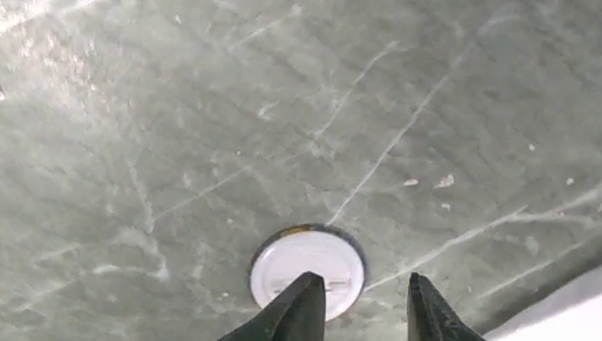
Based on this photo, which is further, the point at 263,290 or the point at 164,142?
the point at 263,290

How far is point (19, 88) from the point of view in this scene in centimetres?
18.8

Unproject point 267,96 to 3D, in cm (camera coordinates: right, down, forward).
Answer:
(-1.0, -2.3, 19.3)

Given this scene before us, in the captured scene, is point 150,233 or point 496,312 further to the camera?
point 496,312

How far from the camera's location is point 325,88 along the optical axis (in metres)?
0.193

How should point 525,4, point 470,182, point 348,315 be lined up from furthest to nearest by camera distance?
point 348,315 > point 470,182 > point 525,4

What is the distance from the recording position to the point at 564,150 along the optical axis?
0.679 ft

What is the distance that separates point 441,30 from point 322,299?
0.097m

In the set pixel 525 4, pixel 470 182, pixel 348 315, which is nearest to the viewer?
pixel 525 4

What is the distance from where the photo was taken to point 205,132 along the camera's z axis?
19.7 centimetres

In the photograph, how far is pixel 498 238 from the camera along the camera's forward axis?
0.723ft

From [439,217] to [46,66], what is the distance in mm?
136

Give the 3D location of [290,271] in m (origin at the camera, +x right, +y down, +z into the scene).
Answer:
(-0.003, 0.037, 0.218)

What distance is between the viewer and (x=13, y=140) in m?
0.194

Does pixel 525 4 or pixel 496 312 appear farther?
pixel 496 312

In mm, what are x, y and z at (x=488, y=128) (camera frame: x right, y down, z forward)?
(66, -15, 202)

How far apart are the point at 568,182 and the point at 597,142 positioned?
18 mm

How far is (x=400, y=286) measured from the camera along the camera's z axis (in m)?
0.226

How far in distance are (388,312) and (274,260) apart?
0.052 metres

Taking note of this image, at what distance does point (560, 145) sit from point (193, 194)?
0.131 metres

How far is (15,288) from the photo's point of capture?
215mm

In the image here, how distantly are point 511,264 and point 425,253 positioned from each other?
0.122 feet

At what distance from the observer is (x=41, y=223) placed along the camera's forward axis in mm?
206
